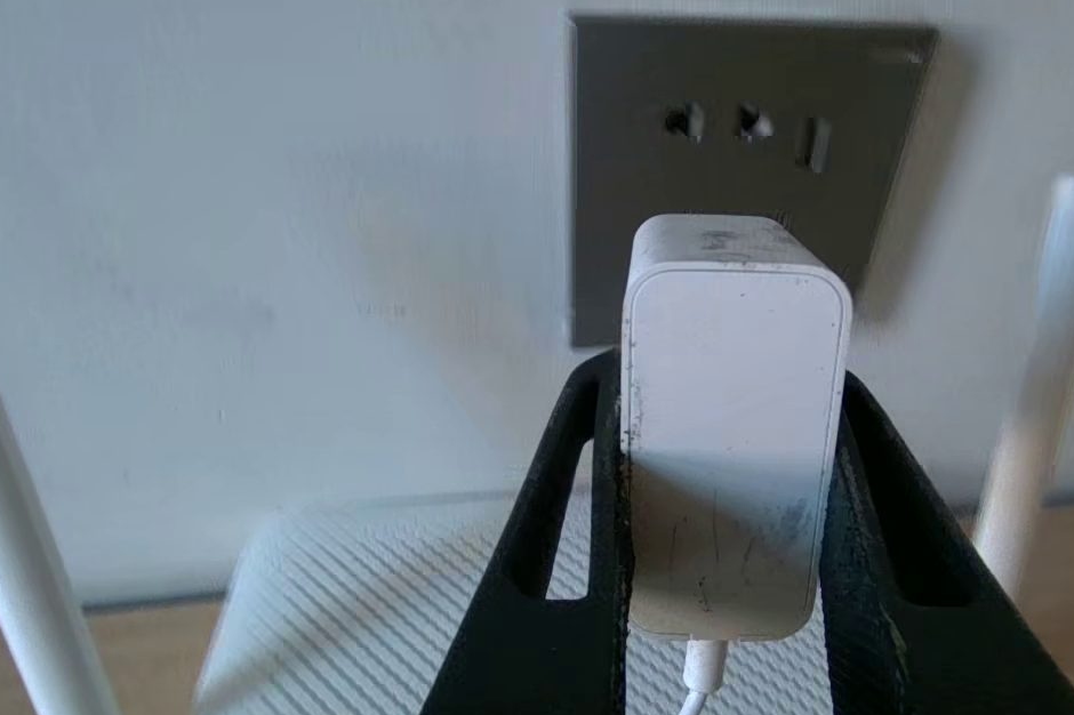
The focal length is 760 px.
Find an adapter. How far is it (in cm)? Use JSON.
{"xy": [735, 424], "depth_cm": 9.6}
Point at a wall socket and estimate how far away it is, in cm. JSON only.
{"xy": [746, 117], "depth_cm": 18.3}
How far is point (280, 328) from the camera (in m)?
0.209
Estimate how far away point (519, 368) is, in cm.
23.0
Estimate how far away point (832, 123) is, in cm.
18.8
